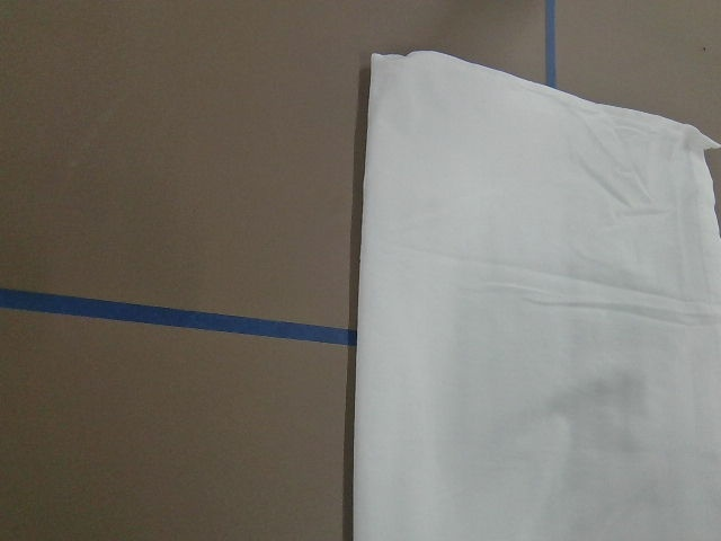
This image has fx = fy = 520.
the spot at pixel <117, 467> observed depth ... 27.4 cm
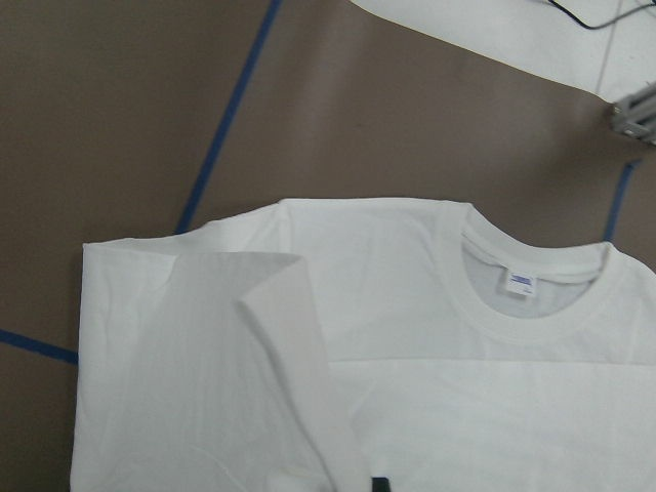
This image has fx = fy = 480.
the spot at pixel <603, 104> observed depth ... 49.7 cm
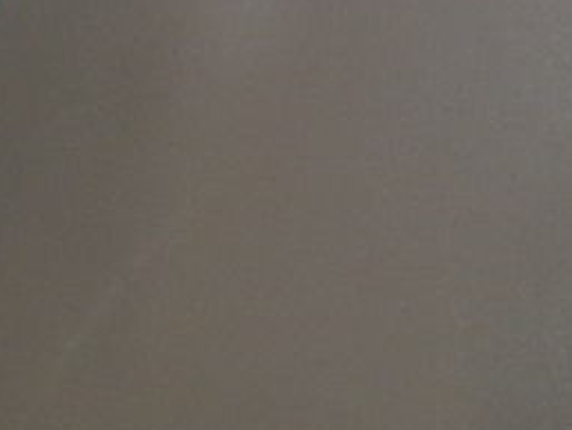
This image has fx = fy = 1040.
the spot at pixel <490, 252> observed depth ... 35.6 cm
